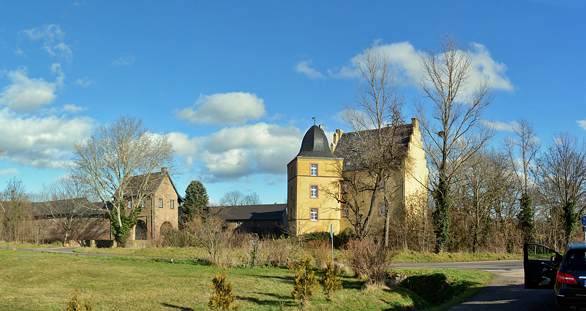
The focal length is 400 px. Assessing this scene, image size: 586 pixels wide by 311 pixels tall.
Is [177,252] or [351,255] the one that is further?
[177,252]

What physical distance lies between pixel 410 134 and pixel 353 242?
82.1 ft

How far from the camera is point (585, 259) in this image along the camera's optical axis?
7.70 metres

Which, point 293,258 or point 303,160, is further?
point 303,160

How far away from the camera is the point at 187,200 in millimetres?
51656

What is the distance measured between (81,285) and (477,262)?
70.6 feet

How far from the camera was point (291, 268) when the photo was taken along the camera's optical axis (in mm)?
21578

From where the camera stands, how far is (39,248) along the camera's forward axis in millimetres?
40656

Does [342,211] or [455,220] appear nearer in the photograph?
[455,220]

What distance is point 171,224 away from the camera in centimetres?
4988

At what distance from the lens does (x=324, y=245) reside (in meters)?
21.2

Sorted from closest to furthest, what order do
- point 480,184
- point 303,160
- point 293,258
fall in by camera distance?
point 293,258 → point 480,184 → point 303,160

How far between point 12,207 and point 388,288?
49.3 meters

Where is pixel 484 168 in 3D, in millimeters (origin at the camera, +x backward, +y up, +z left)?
(-36688, -1173, -17334)

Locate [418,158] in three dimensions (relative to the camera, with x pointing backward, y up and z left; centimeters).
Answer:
(-4262, -33, -1325)

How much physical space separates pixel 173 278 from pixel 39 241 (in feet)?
138

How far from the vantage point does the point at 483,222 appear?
3344 cm

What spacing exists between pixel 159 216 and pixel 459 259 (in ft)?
113

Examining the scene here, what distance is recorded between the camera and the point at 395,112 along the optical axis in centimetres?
2988

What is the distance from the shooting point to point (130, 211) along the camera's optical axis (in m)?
49.0

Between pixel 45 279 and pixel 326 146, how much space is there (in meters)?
32.5

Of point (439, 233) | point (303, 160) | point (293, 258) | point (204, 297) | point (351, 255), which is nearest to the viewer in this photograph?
point (204, 297)

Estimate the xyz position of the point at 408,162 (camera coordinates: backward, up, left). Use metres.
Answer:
(-32.16, -0.52, -9.18)
